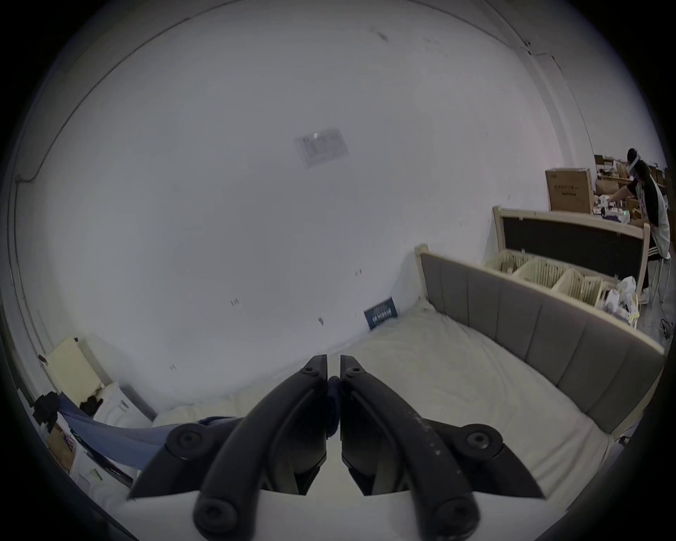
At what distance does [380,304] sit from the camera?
1.058 m

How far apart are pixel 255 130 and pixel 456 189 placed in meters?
1.165

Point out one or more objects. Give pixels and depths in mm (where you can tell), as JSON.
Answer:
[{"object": "blue shirt", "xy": [333, 399]}, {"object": "person", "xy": [648, 198]}, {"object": "grey padded headboard", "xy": [541, 330]}, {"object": "bed sheet", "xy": [432, 380], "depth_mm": 603}]

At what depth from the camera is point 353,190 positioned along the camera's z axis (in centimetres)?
89.1

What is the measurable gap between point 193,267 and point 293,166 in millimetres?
660

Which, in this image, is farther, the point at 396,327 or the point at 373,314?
the point at 373,314

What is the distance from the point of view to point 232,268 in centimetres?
83.3

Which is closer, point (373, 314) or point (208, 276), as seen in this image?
point (208, 276)

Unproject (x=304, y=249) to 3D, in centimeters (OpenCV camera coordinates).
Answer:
(-15.3, -9.9, 89.8)

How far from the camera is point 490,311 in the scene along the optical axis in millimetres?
563

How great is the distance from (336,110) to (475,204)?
104.3 cm

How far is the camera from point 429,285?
94.7 cm

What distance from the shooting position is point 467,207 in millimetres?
1076

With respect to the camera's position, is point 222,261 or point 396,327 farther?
point 396,327

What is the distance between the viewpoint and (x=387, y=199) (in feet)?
3.082

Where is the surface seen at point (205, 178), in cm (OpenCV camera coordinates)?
(-60.2, -41.7, 70.8)

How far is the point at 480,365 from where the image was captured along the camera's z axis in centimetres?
54.2

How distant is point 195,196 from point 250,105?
0.506 m
